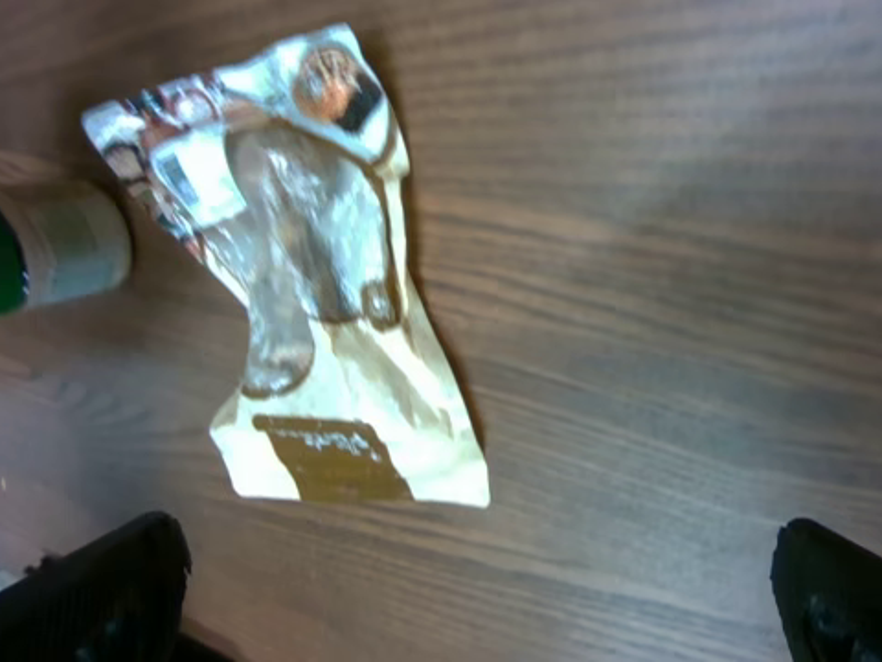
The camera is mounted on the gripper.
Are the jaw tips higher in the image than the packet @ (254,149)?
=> No.
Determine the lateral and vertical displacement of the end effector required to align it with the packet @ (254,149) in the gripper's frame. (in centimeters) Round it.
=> Move 10 centimeters to the left and 4 centimeters up.
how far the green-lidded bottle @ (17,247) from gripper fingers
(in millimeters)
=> The green-lidded bottle @ (17,247) is 321 millimeters away.
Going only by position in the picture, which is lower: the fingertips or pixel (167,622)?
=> In the picture, pixel (167,622) appears lower than the fingertips.
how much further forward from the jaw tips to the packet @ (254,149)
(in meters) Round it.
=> 0.19 meters from the fingertips.
